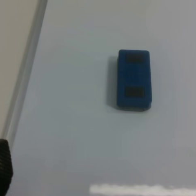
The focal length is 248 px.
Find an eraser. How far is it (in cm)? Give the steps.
Pixel: (134, 80)
Edge pixels: (116, 80), (150, 80)
Apparent size = 150 − 116 = 34 px
Physical size ≈ 5.7 cm
Depth = focal length × physical size / apparent size = 248 × 5.7 / 34 = 41.6 cm
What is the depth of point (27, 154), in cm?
38.5
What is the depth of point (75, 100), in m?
0.430
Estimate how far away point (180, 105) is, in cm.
42.0
